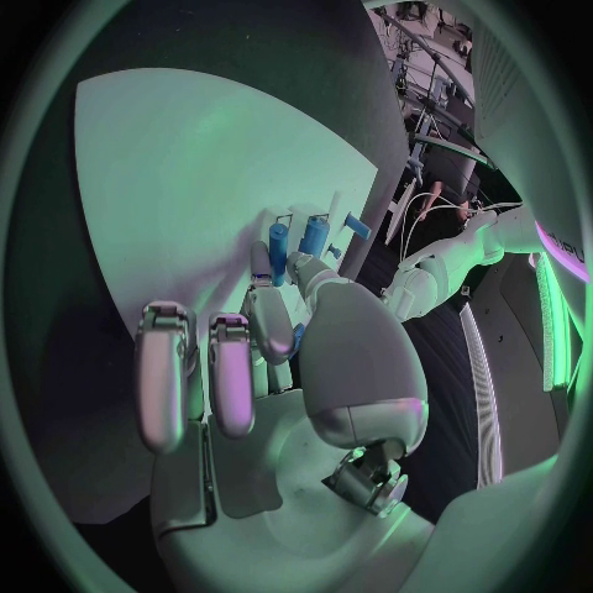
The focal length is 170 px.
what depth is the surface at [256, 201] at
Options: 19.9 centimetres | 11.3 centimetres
11.3 centimetres
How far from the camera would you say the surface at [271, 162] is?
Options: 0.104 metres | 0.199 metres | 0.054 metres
0.104 metres
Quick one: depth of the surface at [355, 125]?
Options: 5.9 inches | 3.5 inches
5.9 inches
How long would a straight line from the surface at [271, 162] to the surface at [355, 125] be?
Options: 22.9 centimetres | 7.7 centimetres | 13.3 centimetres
13.3 centimetres
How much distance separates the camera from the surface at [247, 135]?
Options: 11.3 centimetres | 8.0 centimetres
8.0 centimetres
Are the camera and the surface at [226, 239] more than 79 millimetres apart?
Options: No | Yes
Yes
